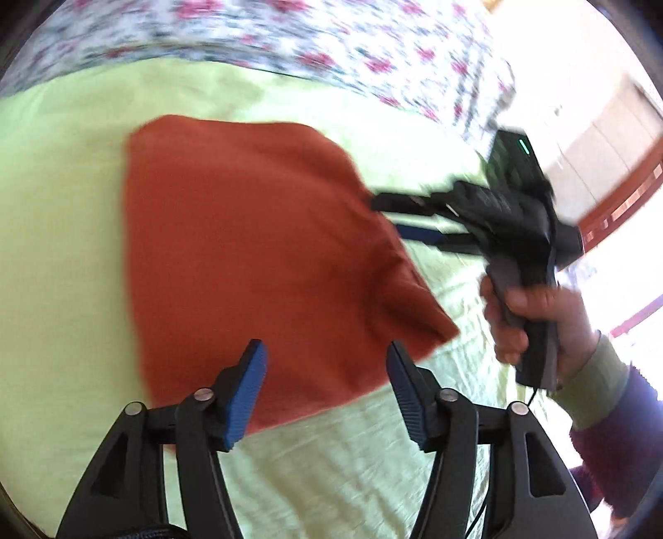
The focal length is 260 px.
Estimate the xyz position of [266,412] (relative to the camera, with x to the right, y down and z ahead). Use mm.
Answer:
(-40, 88, 149)

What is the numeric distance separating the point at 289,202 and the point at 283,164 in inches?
1.67

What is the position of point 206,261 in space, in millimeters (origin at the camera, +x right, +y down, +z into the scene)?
(-84, -11, 165)

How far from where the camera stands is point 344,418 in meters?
0.170

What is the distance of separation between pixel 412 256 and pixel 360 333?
120 mm

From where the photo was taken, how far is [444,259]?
0.289 meters

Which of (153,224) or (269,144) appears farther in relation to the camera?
(269,144)

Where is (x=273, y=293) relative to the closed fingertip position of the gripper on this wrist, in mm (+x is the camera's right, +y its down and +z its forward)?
(-37, -24, 48)

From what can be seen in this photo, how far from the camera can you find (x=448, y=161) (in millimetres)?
442

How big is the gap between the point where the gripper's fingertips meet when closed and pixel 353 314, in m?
0.069

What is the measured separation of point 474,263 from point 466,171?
29.3 cm

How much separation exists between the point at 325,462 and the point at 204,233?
0.188 metres

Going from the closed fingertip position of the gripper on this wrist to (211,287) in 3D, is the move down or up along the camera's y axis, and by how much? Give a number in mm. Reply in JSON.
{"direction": "up", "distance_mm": 29}

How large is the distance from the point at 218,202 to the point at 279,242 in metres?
0.058

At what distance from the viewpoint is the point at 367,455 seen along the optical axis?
158mm

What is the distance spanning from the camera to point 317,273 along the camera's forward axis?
0.196m

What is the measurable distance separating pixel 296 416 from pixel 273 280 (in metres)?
0.097

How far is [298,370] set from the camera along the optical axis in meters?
0.165

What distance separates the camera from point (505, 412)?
6.4 cm

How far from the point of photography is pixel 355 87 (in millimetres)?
298

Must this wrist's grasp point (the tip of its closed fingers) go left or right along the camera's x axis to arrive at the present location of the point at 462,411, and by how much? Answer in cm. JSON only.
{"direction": "right", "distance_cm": 4.2}

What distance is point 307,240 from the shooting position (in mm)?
198

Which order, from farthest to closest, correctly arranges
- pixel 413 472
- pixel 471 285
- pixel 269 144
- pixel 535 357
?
pixel 471 285
pixel 269 144
pixel 413 472
pixel 535 357

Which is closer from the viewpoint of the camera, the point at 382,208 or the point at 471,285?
the point at 382,208

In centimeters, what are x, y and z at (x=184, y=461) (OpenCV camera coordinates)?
(-3.6, 4.7, 4.5)

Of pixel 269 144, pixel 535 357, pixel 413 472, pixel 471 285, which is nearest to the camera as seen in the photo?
pixel 535 357

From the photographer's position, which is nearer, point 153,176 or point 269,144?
point 153,176
